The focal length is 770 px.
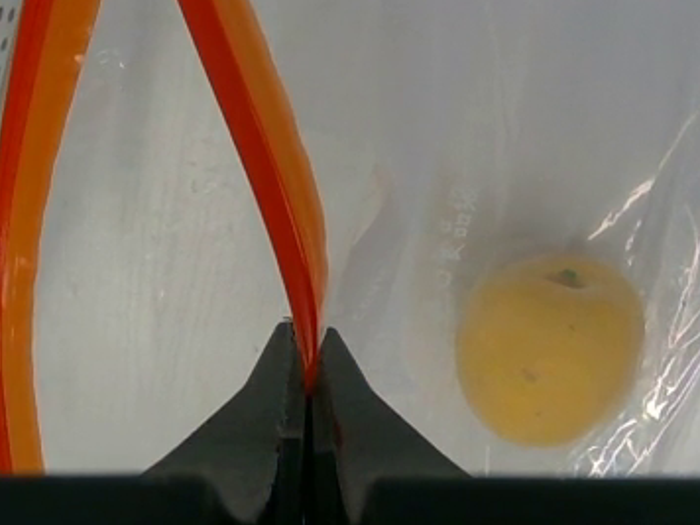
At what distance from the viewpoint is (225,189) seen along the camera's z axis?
0.30 meters

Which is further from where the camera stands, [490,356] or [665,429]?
[665,429]

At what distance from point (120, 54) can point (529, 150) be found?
0.16 metres

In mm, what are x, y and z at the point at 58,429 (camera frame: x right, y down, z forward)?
(-130, 74, 337)

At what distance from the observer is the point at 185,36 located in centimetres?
28.4

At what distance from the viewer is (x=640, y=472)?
12.24 inches

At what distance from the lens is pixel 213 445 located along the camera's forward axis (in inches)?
3.48

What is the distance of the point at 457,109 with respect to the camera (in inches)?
11.04

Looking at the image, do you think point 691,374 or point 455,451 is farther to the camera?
point 455,451

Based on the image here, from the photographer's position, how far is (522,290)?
10.39 inches

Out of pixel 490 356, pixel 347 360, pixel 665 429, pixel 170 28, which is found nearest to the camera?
pixel 347 360

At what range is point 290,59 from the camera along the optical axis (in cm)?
28.2

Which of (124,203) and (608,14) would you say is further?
(124,203)

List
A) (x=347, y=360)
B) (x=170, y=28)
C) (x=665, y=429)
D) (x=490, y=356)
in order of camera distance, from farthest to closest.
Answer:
1. (x=665, y=429)
2. (x=170, y=28)
3. (x=490, y=356)
4. (x=347, y=360)

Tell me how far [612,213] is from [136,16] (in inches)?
7.52

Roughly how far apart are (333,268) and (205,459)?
8.65 inches

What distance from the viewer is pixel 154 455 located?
335 millimetres

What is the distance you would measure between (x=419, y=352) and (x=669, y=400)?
97mm

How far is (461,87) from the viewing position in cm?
27.8

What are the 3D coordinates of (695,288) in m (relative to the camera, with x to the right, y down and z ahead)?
(0.127, 0.009, 0.288)

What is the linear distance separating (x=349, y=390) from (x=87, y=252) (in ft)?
0.76

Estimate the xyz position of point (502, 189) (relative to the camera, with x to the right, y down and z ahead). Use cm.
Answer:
(5.6, -2.7, 28.7)

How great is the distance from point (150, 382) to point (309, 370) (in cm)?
22.5
